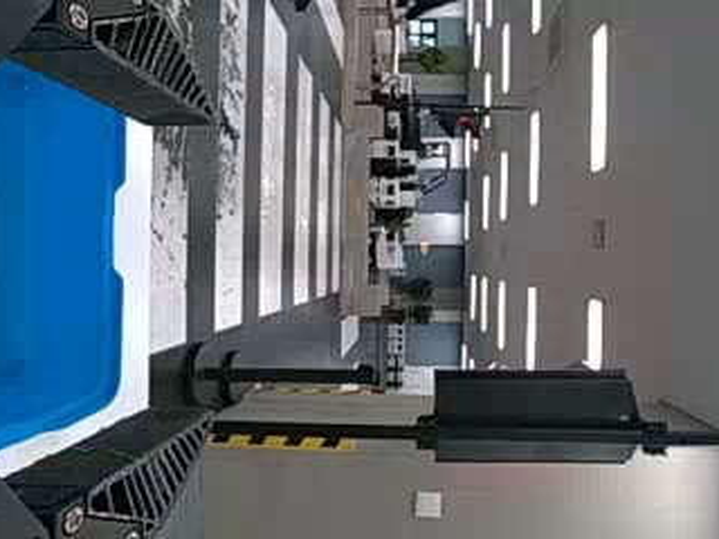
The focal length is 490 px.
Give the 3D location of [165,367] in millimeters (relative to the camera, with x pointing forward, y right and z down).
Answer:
(2185, -844, 428)

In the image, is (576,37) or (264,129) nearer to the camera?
(264,129)

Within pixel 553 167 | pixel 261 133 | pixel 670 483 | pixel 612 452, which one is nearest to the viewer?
pixel 612 452

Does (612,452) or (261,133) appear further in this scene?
(261,133)

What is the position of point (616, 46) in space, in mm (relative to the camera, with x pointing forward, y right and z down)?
(3863, 2138, -1863)

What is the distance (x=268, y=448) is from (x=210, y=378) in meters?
0.46

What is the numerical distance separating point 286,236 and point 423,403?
1830mm

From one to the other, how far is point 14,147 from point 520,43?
833.9 cm

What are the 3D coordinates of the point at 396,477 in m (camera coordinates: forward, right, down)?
(2.414, 0.188, 1.038)

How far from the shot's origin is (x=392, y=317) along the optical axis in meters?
12.68

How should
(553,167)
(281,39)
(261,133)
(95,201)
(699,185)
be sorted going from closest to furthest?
(95,201) < (699,185) < (261,133) < (281,39) < (553,167)

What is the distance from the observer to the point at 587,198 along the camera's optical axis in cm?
449.8

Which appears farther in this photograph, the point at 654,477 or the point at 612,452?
the point at 654,477

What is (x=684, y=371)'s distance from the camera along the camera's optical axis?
2.77 m

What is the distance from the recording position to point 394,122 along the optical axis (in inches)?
370.06

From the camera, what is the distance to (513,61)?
791.0 centimetres

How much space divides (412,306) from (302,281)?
8.24 m

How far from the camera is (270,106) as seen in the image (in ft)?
11.73

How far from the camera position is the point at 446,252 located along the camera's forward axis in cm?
1242.4

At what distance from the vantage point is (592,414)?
1635mm

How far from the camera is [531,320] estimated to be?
20.881 ft

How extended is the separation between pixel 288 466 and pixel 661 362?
7.943 feet

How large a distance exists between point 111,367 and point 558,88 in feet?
19.92
